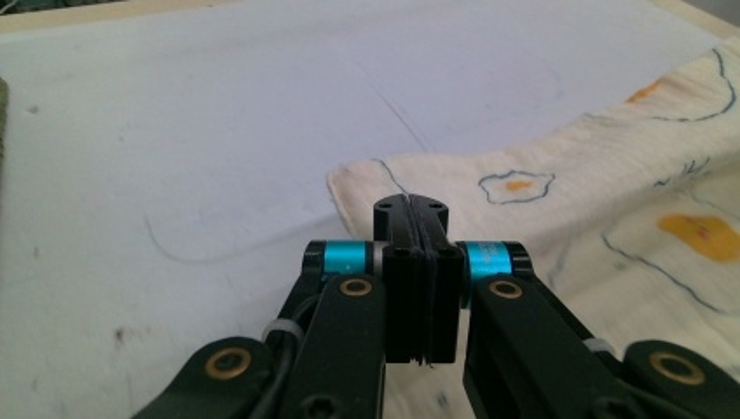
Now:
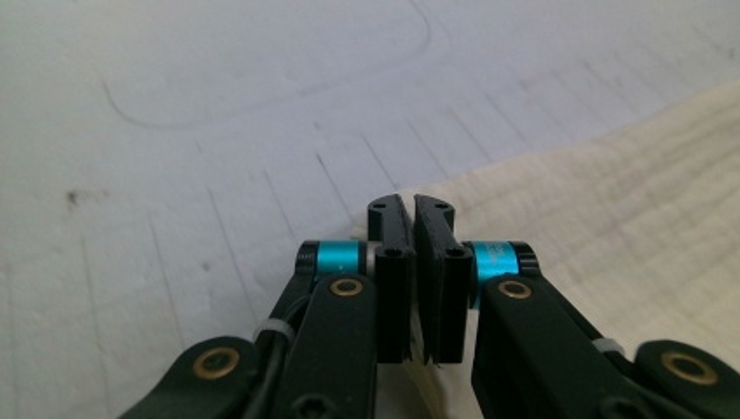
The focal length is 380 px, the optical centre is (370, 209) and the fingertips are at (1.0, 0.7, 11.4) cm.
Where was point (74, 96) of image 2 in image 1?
[121, 234]
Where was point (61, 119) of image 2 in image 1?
[110, 257]
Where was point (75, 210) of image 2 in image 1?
[122, 348]
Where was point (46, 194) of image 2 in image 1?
[97, 333]
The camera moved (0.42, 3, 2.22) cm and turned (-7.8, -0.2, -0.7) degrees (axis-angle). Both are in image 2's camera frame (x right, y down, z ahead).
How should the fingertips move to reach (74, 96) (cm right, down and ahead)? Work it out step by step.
In image 1: (121, 234)
Lens distortion: small
With the camera's turn undone = (121, 234) rotated by (7.8, 0.2, 0.7) degrees = (123, 179)
Disparity in y = 179 - 96 = 83 px
Pixels from centre = 179 - 209 = -30 px
Depth = (focal length * move down - pixels from centre * move ahead) / disparity = (380 * 3 - (-30) * 2.22) / 83 = (1140 - (-66.6)) / 83 = 1206.6 / 83 = 14.5 cm
Right of the camera = (x - centre x) * depth / focal length = (74 - 370) * 14.5 / 380 = -11.3 cm
Down from the camera = (y - centre y) * depth / focal length = (96 - 209) * 14.5 / 380 = -4.3 cm
From the fingertips = (right, down, depth) - fingertips = (-11.3, -4.3, 14.5) - (1.0, 0.7, 11.4) = (-12.3, -5.0, 3.1) cm
Between the fingers? no
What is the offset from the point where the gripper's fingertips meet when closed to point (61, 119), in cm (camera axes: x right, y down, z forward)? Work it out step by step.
In image 1: (110, 257)
Lens distortion: small
With the camera's turn undone = (110, 257) rotated by (7.8, 0.2, 0.7) degrees = (114, 202)
Disparity in y = 202 - 119 = 83 px
Pixels from centre = 202 - 209 = -7 px
Depth = (focal length * move down - pixels from centre * move ahead) / disparity = (380 * 3 - (-7) * 2.22) / 83 = (1140 - (-15.54)) / 83 = 1155.54 / 83 = 13.9 cm
Right of the camera = (x - centre x) * depth / focal length = (61 - 370) * 13.9 / 380 = -11.3 cm
Down from the camera = (y - centre y) * depth / focal length = (119 - 209) * 13.9 / 380 = -3.3 cm
From the fingertips = (right, down, depth) - fingertips = (-11.3, -3.3, 13.9) - (1.0, 0.7, 11.4) = (-12.3, -4.0, 2.5) cm
Between the fingers? no
